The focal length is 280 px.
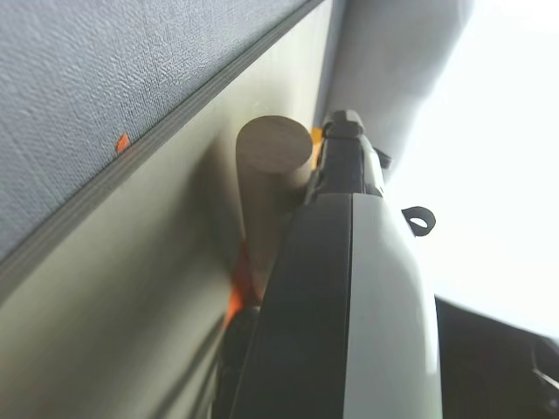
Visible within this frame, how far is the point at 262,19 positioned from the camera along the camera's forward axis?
0.354ft

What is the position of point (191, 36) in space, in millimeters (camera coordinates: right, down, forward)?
(-29, -49, 74)

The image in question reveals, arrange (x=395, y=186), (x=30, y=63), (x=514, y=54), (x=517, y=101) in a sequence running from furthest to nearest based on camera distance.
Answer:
(x=395, y=186)
(x=517, y=101)
(x=514, y=54)
(x=30, y=63)

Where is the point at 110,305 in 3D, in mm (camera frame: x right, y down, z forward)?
(-48, 21, 69)

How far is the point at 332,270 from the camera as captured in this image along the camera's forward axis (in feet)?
0.20

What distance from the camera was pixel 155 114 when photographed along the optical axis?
7.2 centimetres

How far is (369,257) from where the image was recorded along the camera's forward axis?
0.207 ft

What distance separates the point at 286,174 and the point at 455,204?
360 millimetres

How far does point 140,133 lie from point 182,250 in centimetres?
4.2

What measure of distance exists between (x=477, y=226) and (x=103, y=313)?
44.4cm

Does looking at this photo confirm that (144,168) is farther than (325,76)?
No

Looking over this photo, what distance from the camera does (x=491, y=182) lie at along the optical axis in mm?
342

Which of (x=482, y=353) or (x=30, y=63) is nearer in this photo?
(x=30, y=63)

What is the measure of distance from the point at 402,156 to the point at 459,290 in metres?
0.32

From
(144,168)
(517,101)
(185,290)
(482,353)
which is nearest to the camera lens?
(144,168)

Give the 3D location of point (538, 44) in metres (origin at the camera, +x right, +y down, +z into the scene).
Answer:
(0.205, -0.152, 0.234)

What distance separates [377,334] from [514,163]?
14.20 inches

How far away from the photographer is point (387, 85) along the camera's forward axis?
0.929 feet

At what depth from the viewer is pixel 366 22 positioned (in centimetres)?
25.0

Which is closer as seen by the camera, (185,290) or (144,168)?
(144,168)

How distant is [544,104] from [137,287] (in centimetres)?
36.5

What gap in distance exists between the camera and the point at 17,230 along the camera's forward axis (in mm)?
48

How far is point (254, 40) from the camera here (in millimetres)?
108
